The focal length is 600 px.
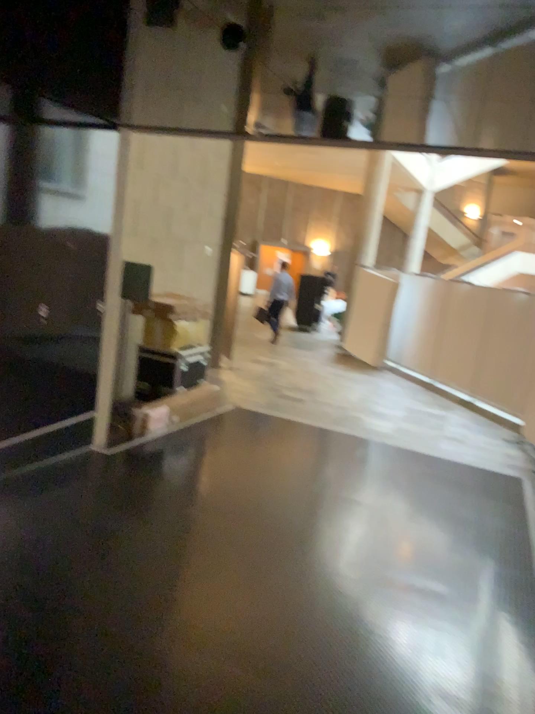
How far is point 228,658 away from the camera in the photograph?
9.16ft

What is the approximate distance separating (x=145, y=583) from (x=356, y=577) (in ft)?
4.32

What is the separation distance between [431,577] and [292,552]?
2.99ft

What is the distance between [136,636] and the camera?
9.32 ft

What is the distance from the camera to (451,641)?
3.18 m

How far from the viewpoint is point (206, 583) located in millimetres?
3422

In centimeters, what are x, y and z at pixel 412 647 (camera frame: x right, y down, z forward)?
(74, 151, 309)

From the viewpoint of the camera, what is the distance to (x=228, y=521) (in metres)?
4.27

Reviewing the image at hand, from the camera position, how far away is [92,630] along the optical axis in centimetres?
283

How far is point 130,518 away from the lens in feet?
13.4

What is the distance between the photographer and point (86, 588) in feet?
10.4

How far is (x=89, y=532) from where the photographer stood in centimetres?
383

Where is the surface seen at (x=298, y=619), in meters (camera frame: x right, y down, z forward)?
(0.16, 1.42, 3.20)

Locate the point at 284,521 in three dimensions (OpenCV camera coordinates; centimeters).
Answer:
(11, 123, 441)
